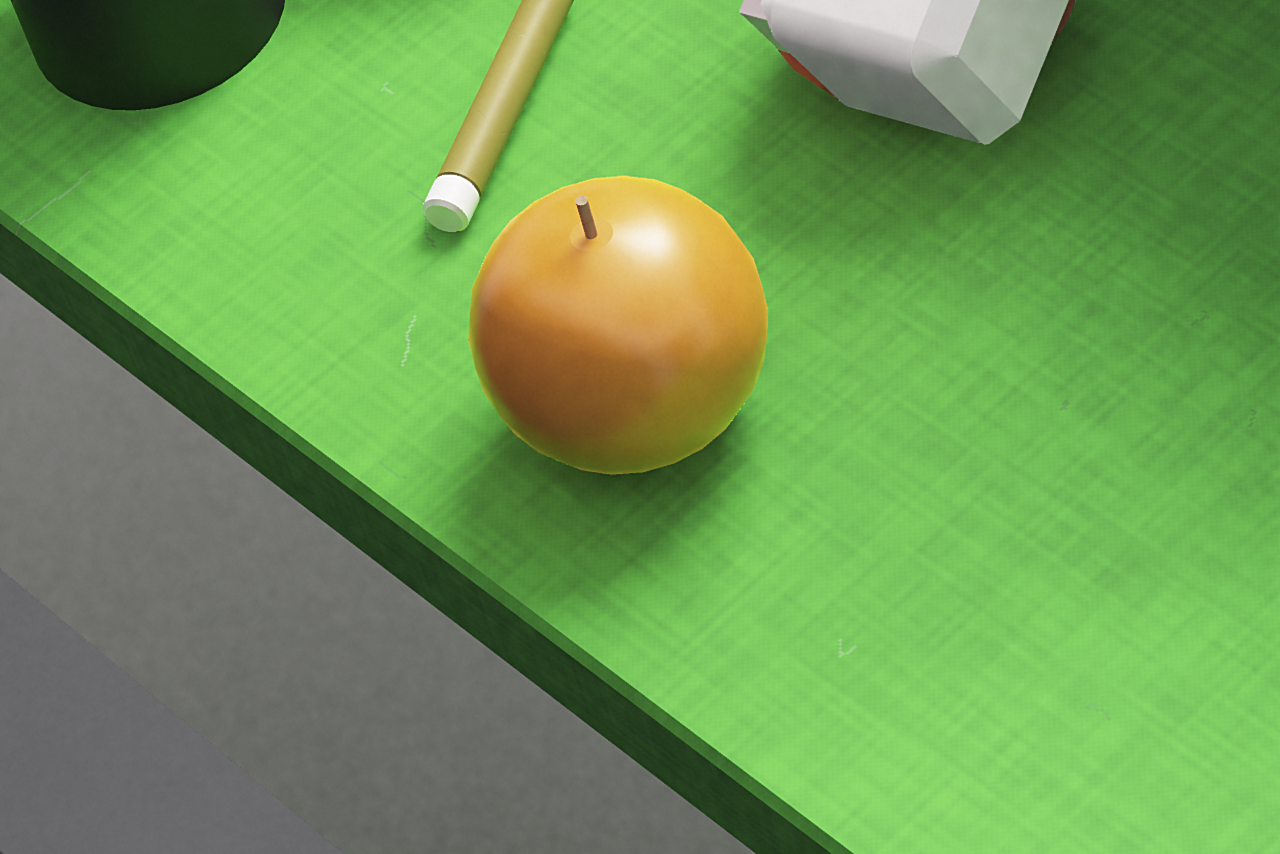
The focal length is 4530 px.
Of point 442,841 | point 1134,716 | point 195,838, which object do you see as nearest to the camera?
point 195,838

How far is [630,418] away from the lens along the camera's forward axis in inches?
35.03

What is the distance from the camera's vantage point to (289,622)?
6.765ft

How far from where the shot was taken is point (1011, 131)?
96.4cm

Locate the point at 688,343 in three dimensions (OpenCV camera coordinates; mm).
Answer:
(10, -16, 887)

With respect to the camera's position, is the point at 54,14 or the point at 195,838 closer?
the point at 195,838

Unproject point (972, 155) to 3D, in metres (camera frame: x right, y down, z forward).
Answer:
(0.071, -0.058, 0.962)

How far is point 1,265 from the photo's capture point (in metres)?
1.028

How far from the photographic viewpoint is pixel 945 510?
903mm

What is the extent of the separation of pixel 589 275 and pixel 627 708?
8.6 centimetres

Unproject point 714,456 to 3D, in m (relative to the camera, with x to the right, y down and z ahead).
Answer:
(0.015, 0.006, 0.923)

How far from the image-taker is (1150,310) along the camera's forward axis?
926mm

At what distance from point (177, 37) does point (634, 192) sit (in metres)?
0.149

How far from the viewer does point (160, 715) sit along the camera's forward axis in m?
0.410

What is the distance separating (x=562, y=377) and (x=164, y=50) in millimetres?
165

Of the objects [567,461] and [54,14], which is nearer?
[567,461]

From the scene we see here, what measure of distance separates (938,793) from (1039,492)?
0.074 metres

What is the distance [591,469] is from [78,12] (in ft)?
0.571

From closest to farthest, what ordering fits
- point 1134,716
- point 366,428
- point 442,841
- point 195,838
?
point 195,838, point 1134,716, point 366,428, point 442,841

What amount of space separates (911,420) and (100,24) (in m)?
0.209

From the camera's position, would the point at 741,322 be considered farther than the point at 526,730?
No

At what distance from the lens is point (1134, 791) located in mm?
853

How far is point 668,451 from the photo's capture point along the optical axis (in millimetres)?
901
